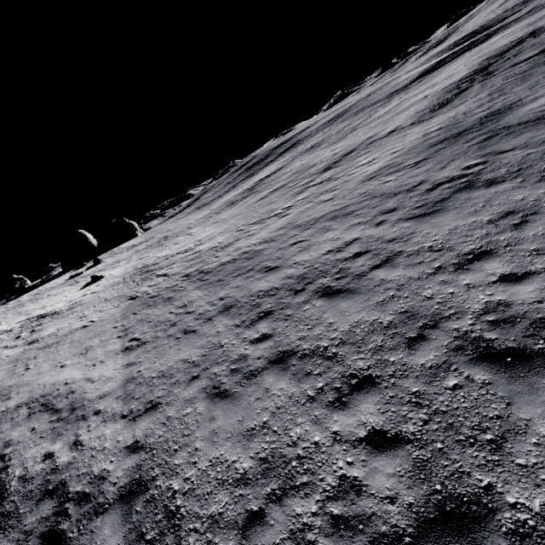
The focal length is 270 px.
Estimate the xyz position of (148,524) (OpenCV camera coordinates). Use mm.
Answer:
(-2245, 4575, 4938)

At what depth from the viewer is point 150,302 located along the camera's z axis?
15.1 metres

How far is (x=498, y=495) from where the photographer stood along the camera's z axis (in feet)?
10.5

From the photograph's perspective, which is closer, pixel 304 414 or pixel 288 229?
pixel 304 414

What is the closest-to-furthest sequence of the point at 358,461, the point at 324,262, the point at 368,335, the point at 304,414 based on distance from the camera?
the point at 358,461
the point at 304,414
the point at 368,335
the point at 324,262

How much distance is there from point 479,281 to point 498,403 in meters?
2.72

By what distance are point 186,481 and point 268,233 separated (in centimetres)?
1255

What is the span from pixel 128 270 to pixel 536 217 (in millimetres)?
30615

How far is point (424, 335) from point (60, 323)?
2226cm

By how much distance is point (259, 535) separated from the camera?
4008 millimetres

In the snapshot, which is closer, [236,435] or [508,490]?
[508,490]

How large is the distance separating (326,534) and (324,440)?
3.96 ft

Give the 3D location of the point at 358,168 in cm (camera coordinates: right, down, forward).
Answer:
(570, -688, 1797)

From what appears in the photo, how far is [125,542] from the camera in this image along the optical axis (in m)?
4.88

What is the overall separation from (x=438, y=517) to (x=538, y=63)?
24.4m

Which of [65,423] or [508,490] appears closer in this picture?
[508,490]

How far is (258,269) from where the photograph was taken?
12.1 metres

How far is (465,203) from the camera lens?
8328mm

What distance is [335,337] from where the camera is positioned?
6449 millimetres

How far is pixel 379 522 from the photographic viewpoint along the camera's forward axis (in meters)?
3.51

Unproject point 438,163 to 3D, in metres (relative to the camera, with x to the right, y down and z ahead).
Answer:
(7.21, -4.74, 11.80)

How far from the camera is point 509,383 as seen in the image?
402 cm

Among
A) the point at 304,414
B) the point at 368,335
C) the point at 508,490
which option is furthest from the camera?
the point at 368,335
